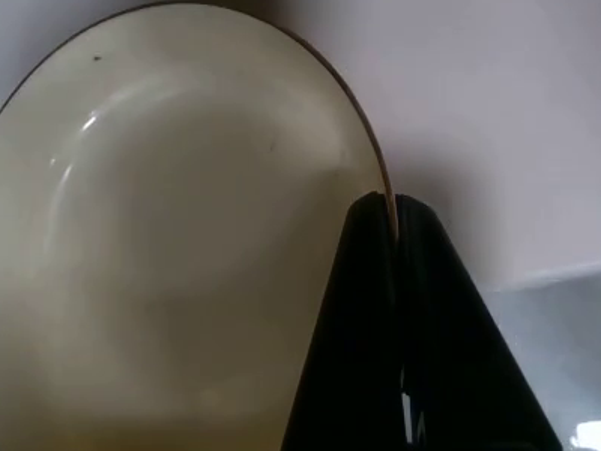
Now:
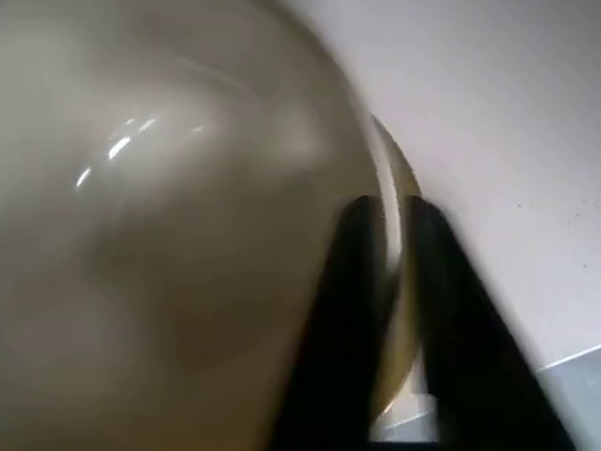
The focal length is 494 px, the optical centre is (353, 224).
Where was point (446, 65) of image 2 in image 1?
out of view
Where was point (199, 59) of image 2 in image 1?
out of view
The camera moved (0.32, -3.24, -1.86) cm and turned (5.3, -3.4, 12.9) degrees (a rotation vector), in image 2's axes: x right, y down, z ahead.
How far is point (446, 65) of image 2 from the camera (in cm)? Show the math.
In image 1: out of view, so can't triangulate
Depth ≈ 17.5 cm
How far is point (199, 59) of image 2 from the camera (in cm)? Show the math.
In image 1: out of view, so can't triangulate
Depth ≈ 16.8 cm
